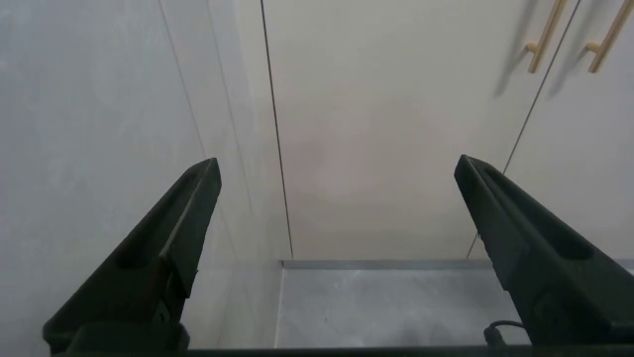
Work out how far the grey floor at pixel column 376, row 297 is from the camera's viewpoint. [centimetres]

Its depth is about 76.2 cm.

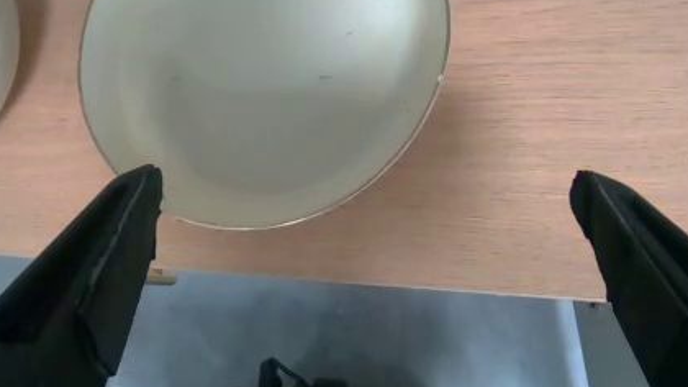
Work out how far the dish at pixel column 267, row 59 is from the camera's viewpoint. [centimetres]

Its depth is about 23.3 cm.

